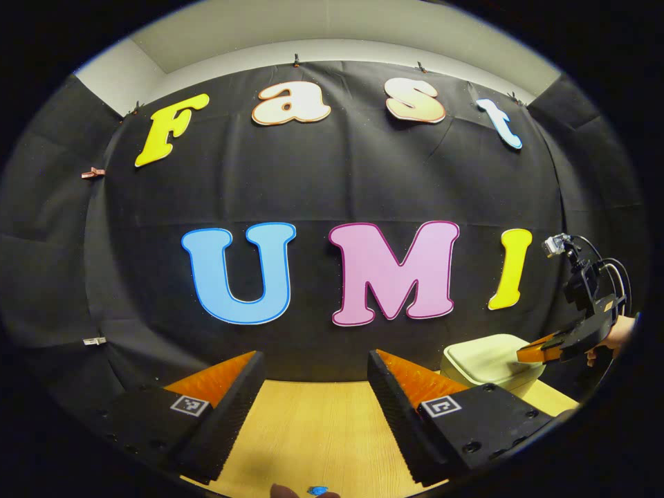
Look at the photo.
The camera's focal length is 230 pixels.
In this image, the depth of point (354, 275) is roughly 562mm.
In this image, the depth of point (155, 281) is roughly 527mm.
In this image, the depth of point (156, 378) is roughly 499mm.
In this image, the depth of point (286, 339) is roughly 573mm.
In this image, the depth of point (338, 287) is roughly 566mm.
In this image, the depth of point (211, 247) is roughly 537mm.
